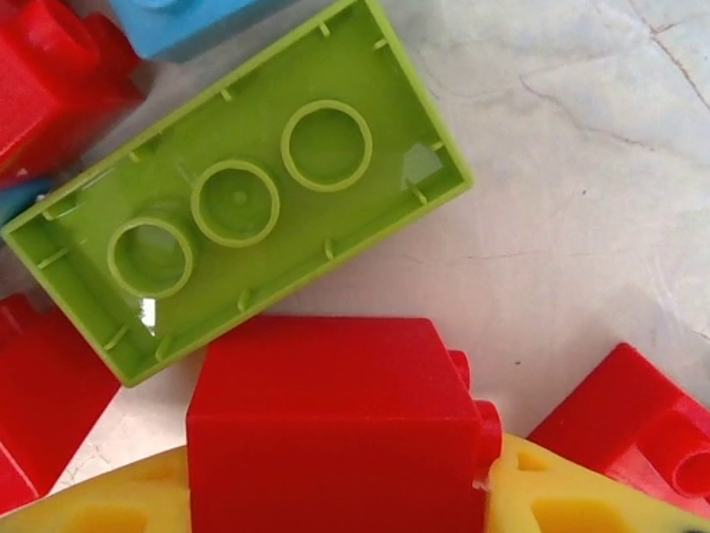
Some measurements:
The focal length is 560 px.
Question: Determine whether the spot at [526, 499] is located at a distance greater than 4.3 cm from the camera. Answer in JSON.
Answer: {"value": true}

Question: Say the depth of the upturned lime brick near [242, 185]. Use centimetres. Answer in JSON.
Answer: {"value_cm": 8.6}

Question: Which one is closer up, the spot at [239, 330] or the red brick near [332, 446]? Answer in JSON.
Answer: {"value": "red brick near [332, 446]"}

